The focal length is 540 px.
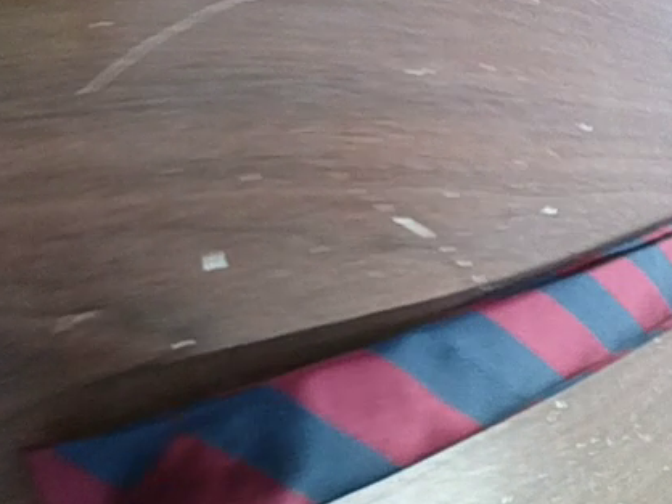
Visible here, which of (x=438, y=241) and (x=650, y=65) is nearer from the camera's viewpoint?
(x=438, y=241)

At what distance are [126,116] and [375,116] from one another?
72mm

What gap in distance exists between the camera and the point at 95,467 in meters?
0.111

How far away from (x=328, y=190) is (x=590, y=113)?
132 millimetres

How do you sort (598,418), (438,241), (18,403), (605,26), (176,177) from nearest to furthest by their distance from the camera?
(18,403), (176,177), (438,241), (598,418), (605,26)

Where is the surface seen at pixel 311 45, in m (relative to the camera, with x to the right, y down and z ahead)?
(-0.007, -0.061, 0.151)

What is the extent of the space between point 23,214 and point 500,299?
0.141m

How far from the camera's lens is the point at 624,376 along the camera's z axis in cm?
19.7

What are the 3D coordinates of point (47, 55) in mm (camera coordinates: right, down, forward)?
(-72, -51, 117)

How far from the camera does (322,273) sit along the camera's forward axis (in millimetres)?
143

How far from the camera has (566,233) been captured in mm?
189

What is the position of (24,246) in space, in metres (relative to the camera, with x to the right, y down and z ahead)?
(-0.072, -0.002, 0.111)

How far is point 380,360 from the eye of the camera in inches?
5.78

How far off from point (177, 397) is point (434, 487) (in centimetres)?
8.2

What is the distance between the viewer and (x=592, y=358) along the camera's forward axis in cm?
18.8

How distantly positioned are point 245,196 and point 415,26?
86 mm

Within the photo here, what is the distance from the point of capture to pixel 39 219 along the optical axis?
4.45 inches

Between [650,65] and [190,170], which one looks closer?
[190,170]

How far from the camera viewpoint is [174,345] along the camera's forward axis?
124 mm

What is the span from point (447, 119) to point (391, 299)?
0.062 m

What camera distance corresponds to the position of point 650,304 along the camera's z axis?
0.693ft

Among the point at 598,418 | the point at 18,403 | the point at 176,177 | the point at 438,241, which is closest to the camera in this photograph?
the point at 18,403

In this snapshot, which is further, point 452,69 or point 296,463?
point 452,69
